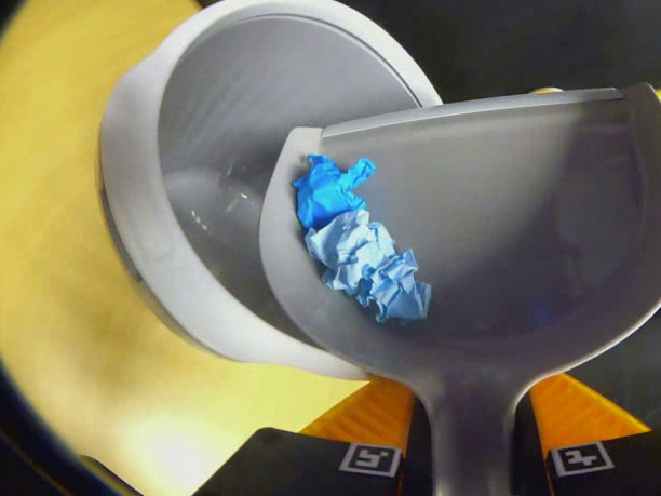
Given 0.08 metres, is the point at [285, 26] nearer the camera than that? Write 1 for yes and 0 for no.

0

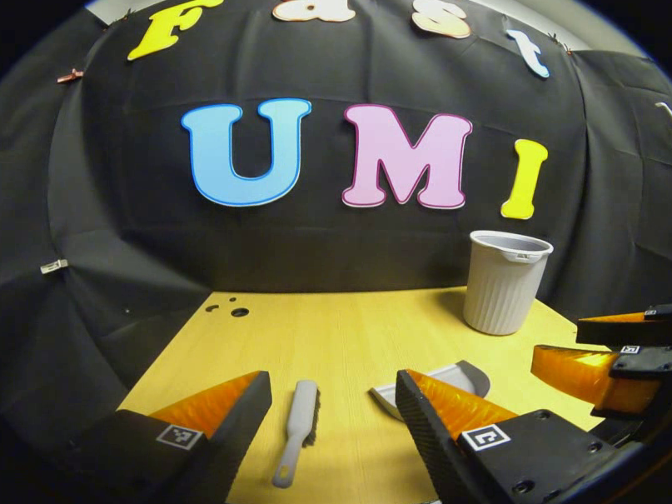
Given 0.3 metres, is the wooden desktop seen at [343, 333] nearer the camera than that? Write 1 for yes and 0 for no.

0

